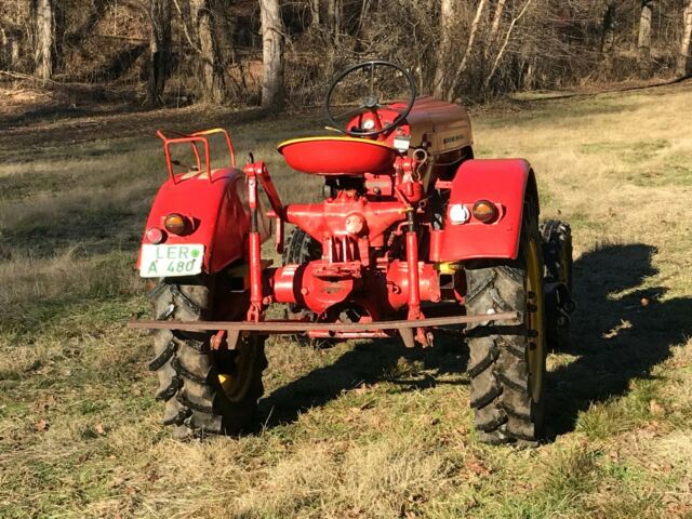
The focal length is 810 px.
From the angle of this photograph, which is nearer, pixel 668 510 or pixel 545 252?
pixel 668 510

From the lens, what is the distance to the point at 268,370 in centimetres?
540

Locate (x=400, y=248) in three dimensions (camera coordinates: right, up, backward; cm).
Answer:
(30, 6, -442)

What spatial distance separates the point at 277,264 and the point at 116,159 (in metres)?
9.56

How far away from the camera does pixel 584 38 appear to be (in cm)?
3781

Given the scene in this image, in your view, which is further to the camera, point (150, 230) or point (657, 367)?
point (657, 367)

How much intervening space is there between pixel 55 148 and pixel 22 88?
43.8 feet

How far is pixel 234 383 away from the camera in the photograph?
14.6ft

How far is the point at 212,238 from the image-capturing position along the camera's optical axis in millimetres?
3984

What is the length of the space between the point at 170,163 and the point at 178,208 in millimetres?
227

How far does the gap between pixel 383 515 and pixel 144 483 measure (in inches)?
47.6

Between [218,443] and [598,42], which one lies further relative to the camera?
[598,42]

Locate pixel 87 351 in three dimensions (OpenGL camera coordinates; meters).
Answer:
(-1.86, -0.66, -5.81)

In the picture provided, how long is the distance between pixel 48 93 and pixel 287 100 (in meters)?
10.1

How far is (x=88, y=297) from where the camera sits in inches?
281

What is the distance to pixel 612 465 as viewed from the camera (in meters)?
3.80

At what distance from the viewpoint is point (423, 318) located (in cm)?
375

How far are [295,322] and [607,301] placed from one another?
12.0ft

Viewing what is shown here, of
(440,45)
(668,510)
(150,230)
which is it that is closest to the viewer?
(668,510)

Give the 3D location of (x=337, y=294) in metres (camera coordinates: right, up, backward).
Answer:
(-0.04, -0.18, -4.12)

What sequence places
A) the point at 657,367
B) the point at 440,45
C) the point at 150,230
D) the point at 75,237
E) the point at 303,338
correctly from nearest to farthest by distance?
1. the point at 150,230
2. the point at 657,367
3. the point at 303,338
4. the point at 75,237
5. the point at 440,45

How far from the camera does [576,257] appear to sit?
26.5ft

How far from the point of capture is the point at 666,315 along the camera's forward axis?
241 inches
